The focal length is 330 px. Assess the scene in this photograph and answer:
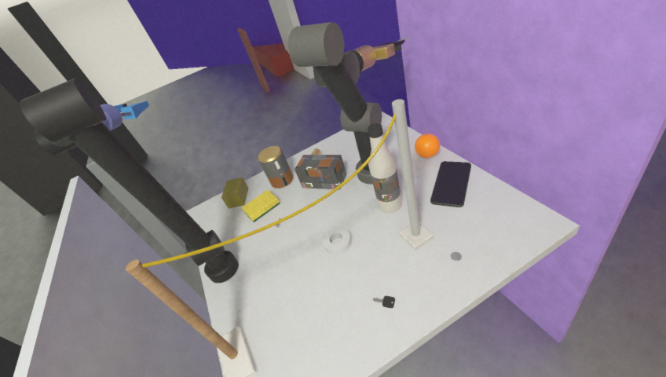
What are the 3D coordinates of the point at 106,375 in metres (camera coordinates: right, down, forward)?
(-0.393, 0.325, 0.565)

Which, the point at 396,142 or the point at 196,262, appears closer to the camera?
the point at 196,262

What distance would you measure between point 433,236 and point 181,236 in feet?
1.719

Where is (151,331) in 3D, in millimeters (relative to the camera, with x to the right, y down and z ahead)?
(-435, 341, 779)

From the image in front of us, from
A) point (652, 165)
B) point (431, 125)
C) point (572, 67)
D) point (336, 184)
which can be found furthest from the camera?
point (652, 165)

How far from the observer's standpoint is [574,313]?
39.47 inches

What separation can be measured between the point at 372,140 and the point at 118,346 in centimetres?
64.8

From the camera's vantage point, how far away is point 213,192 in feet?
7.699

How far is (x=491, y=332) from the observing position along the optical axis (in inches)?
47.66

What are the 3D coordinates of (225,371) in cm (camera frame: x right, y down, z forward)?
(-19.7, 33.7, 59.8)

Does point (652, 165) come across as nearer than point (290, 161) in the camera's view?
No

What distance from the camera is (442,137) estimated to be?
3.740ft

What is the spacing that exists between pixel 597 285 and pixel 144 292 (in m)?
1.547

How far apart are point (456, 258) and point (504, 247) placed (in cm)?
9.7

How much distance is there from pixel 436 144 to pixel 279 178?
0.451 metres

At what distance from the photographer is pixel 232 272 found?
0.772m

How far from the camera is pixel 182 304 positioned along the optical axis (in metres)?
0.495

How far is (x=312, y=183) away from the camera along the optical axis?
927 millimetres

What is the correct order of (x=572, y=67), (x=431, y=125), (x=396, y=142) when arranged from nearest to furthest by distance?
(x=572, y=67)
(x=396, y=142)
(x=431, y=125)

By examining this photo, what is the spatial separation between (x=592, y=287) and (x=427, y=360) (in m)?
0.686

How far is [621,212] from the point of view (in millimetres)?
701

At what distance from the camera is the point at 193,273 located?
1.810 metres
